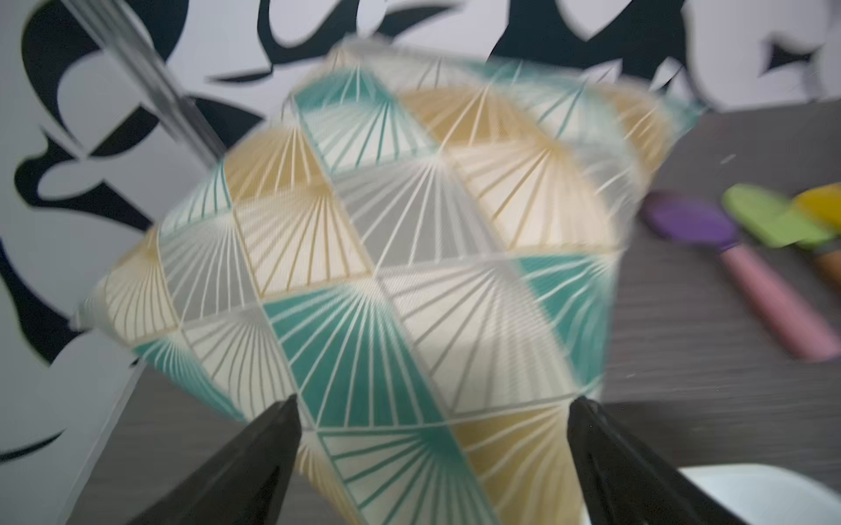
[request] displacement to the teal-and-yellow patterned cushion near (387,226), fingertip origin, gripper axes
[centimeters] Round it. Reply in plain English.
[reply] Expressed in the hand's own frame, the displacement to the teal-and-yellow patterned cushion is 2 centimetres left, 3 centimetres up and 8 centimetres forward.
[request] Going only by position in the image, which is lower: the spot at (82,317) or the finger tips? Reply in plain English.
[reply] The finger tips are lower in the image.
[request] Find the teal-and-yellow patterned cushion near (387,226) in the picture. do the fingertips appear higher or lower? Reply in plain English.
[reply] The fingertips are lower in the picture.
